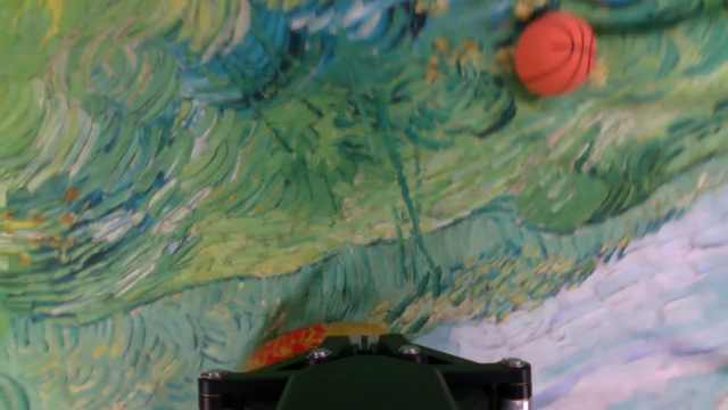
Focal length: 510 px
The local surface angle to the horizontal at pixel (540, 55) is 43°.
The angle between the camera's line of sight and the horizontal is 84°.
